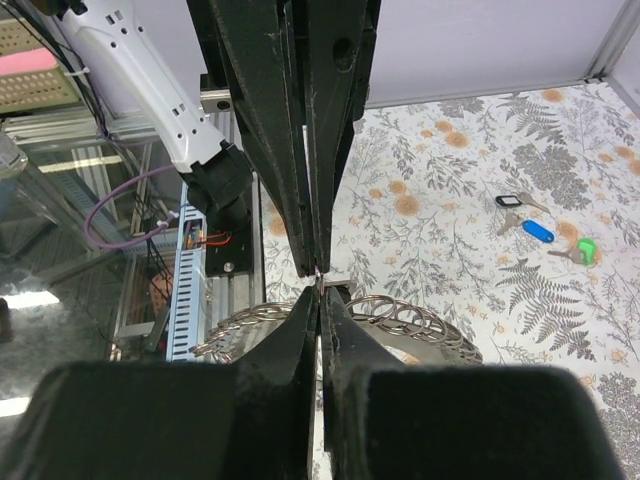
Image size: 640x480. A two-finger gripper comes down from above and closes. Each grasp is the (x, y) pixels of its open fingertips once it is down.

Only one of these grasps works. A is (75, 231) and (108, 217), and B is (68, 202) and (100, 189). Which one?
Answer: A

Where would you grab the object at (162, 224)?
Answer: [[82, 243], [99, 232]]

